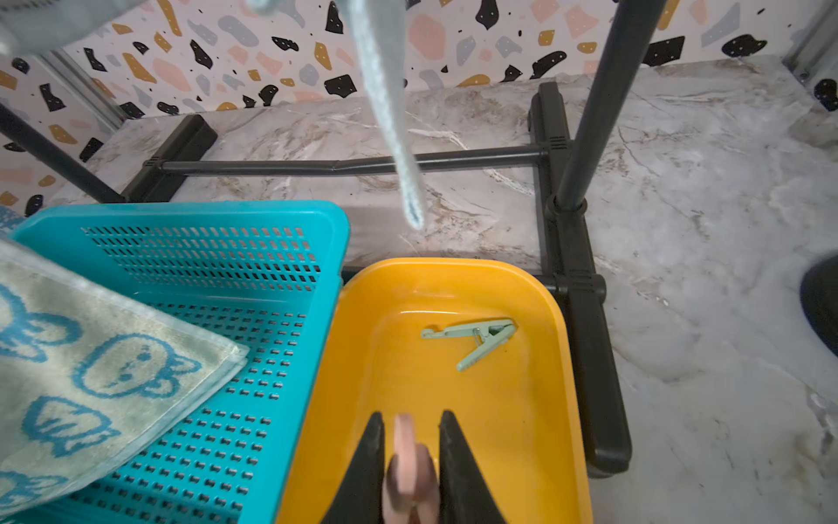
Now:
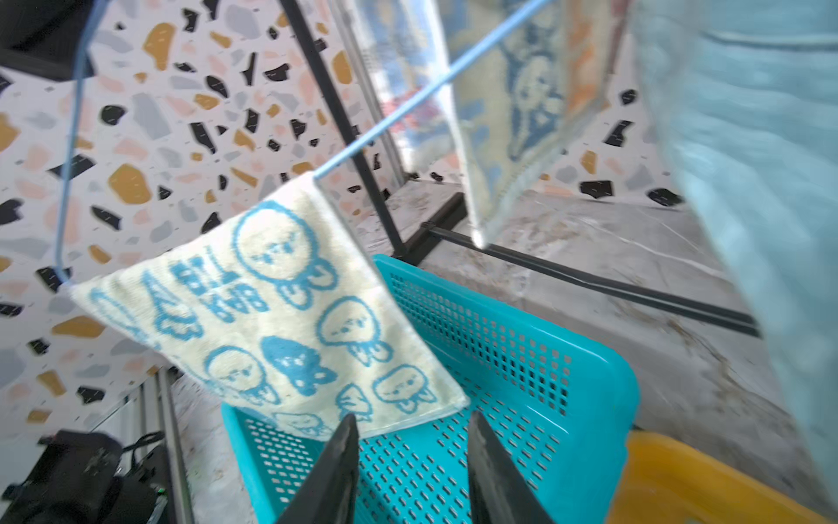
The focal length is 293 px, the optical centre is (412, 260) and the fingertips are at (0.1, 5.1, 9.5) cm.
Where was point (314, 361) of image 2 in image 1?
out of view
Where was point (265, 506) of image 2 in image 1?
out of view
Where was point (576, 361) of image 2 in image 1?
[306, 228]
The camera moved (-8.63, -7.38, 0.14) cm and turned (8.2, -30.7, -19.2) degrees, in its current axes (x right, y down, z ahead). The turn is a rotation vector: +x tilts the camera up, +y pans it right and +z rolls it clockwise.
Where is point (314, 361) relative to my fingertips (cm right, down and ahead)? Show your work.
Match in image 1: out of view, so can't triangulate
Depth by eye ≈ 22.7 cm
Right of the camera ≈ -7.6 cm
Down from the camera ≈ 7.3 cm
Offset = (right, down, depth) − fingertips = (-7.6, 7.3, 22.7) − (0.1, 5.1, 9.5) = (-7.7, 2.2, 13.2) cm
Is that point where the fingertips would close? no
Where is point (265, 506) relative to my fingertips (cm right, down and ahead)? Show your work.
Match in image 1: out of view, so can't triangulate
Depth by eye ≈ 23.6 cm
Right of the camera ≈ -11.9 cm
Down from the camera ≈ 18.5 cm
Offset = (right, down, depth) − fingertips = (-11.9, 18.5, 23.6) − (0.1, 5.1, 9.5) = (-12.0, 13.4, 14.1) cm
Is that point where the fingertips would close? no
